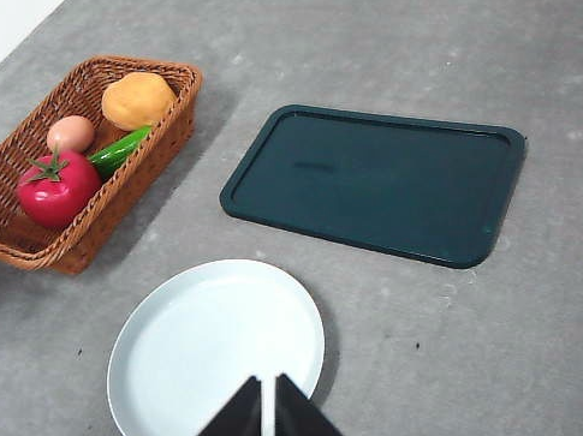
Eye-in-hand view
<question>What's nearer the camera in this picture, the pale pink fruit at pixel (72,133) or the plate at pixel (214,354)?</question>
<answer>The plate</answer>
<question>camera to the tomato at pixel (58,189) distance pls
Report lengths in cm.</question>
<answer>54.0 centimeters</answer>
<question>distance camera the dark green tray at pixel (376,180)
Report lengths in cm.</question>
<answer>52.4 centimeters</answer>
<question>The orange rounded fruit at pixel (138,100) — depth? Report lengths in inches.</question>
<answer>23.4 inches</answer>
